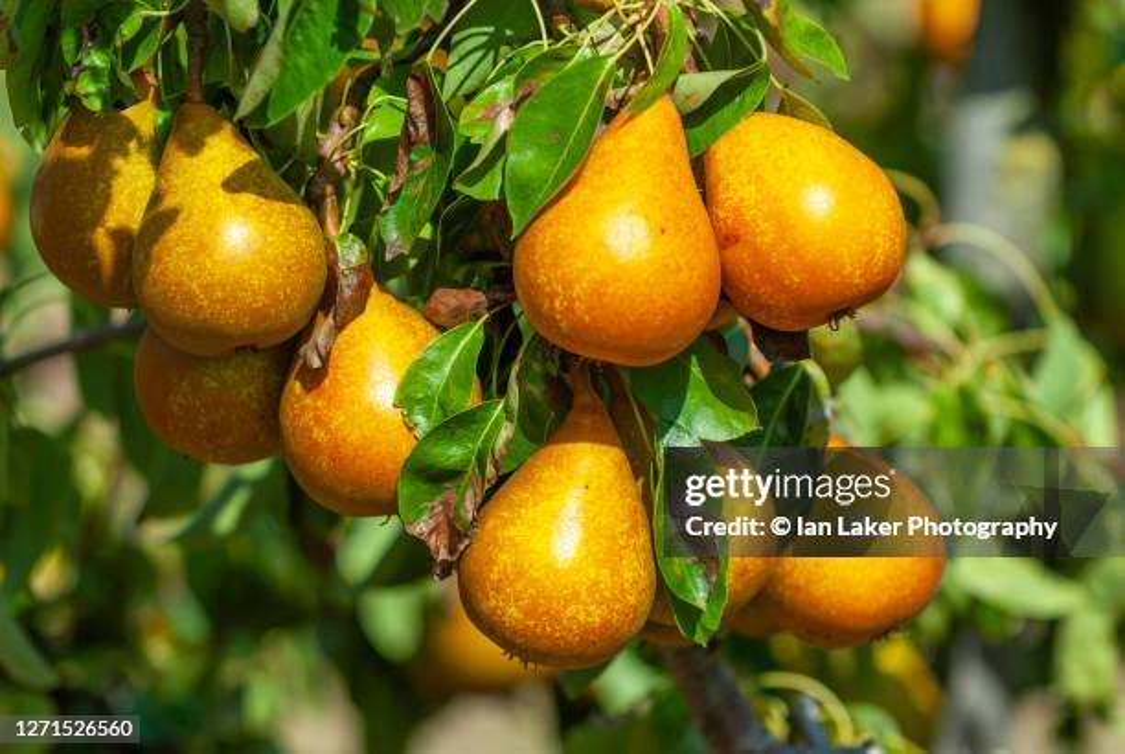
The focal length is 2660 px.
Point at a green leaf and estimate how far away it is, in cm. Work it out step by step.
Position in the image: (688, 574)
Edge pixels: (657, 442), (710, 639)
Span in pixels = sqrt((710 - 657)^2 + (639 - 442)^2) = 204 px
Actual span: about 6.8 cm
Distance = focal length * actual span / span in pixels = 2660 * 6.8 / 204 = 88.7 cm
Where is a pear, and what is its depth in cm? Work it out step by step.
Position in the image: (565, 548)
Edge pixels: (539, 662), (583, 368)
Span in pixels = sqrt((583 - 539)^2 + (662 - 368)^2) = 297 px
Actual span: about 9.7 cm
Distance = focal length * actual span / span in pixels = 2660 * 9.7 / 297 = 86.9 cm
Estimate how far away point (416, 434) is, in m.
0.88
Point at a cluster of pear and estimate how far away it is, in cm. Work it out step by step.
Position in the image: (568, 287)
Edge pixels: (46, 258), (877, 295)
Span in pixels = sqrt((877 - 46)^2 + (295 - 258)^2) = 832 px
Actual span: about 27.2 cm
Distance = focal length * actual span / span in pixels = 2660 * 27.2 / 832 = 87.0 cm
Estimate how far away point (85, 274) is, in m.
0.90
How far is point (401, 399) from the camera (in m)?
0.88
